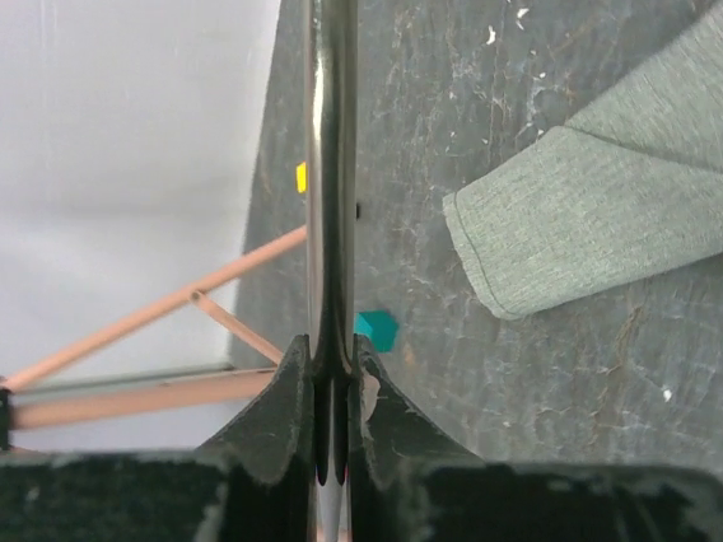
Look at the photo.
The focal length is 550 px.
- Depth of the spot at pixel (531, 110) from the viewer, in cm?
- Roughly 31.8 cm.
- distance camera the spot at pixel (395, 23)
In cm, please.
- Maybe 42.9 cm.
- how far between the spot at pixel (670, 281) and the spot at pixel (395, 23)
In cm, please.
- Close to 28.7 cm.
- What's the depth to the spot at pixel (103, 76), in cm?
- That's 59.1 cm.
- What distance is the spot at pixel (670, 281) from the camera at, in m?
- Its depth is about 0.254 m.
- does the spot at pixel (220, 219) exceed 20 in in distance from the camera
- yes
